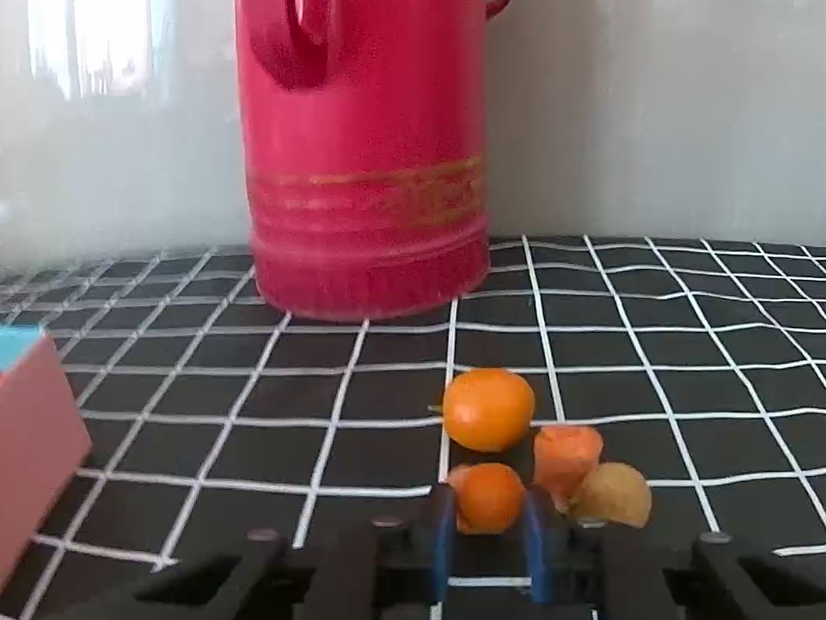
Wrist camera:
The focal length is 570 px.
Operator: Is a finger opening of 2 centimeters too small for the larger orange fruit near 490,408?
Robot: yes
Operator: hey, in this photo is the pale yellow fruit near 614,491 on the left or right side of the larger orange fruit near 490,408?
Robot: right
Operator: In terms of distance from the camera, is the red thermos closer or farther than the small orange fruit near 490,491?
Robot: farther
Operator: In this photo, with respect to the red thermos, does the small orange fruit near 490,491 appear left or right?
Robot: right
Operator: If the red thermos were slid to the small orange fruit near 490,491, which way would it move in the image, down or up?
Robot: down
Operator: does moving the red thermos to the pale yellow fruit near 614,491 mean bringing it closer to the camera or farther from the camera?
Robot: closer
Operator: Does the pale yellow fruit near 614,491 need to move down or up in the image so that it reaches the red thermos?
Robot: up
